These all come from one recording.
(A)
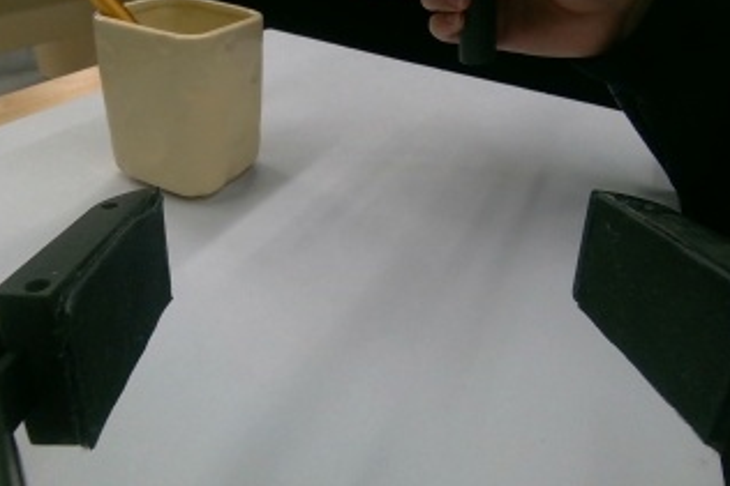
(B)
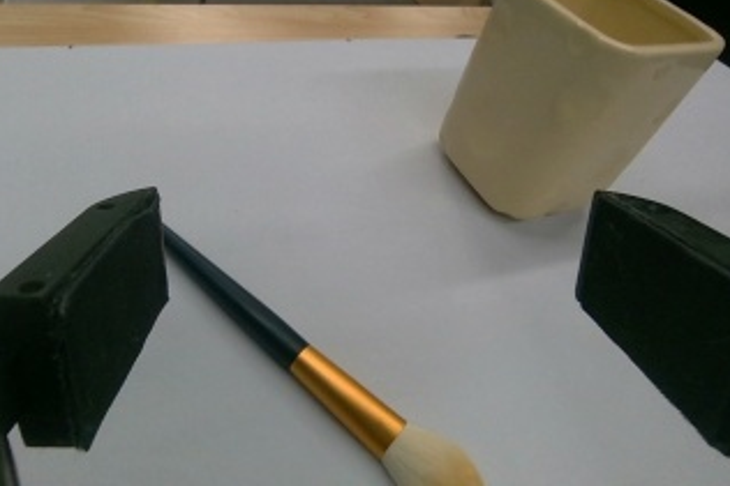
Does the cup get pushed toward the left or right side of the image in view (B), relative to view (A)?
Right
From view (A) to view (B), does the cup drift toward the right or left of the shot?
Right
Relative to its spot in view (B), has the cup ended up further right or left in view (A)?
Left
